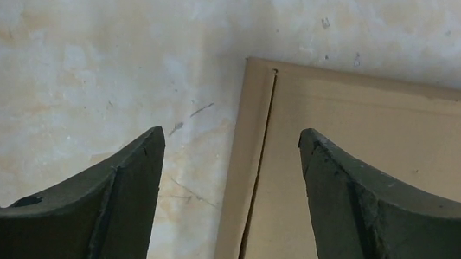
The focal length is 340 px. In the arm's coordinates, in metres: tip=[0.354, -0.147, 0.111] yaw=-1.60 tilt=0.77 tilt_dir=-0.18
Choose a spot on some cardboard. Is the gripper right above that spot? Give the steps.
Cardboard: at (438, 139)
Spot straight below the gripper: (218, 106)
Offset right in the image ~ 0.130 m
Offset up in the image ~ -0.015 m
Image right, in the arm's axes = (cos(yaw), sin(yaw)) = (cos(-1.60), sin(-1.60)) = (-0.029, -1.000)
Image up, in the arm's axes = (-sin(yaw), cos(yaw)) = (1.000, -0.029)
Move = offset right * image right + offset up * image up = 0.130 * (-0.029, -1.000) + (-0.015) * (1.000, -0.029) = (-0.019, -0.130) m
New position = tip + move = (0.354, -0.147) + (-0.019, -0.130) = (0.335, -0.277) m
Length of the move = sqrt((-0.019)**2 + (-0.130)**2) = 0.131 m
Lined up (within 0.02 m)? 0.131 >= 0.02, so no
